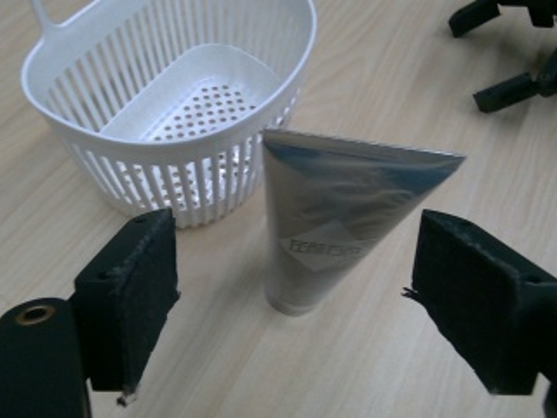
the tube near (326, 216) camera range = 135mm
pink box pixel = not visible
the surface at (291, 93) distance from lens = 194mm
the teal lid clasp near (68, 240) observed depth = not visible
